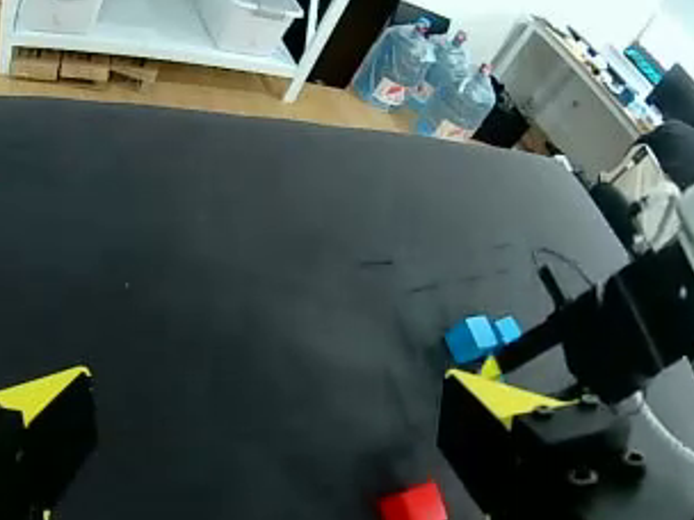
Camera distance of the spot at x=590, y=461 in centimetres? about 8 cm
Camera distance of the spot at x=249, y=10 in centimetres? about 145 cm
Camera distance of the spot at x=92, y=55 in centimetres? about 133 cm
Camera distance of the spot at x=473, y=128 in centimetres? about 213 cm
